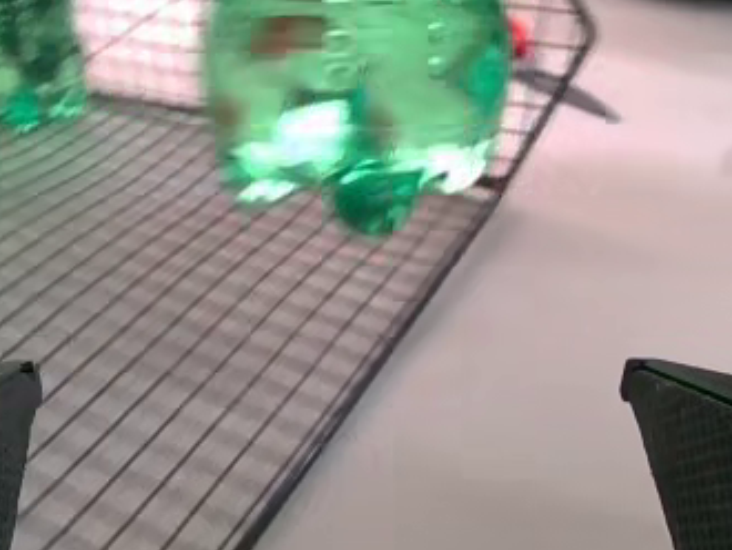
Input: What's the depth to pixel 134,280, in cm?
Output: 29.8 centimeters
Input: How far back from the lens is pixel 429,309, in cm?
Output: 30.3 centimeters
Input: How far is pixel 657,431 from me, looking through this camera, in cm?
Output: 9.9 centimeters
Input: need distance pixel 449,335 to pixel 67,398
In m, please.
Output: 0.122 meters
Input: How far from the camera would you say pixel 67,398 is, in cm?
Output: 24.5 centimeters
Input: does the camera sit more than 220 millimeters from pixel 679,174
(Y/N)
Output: Y
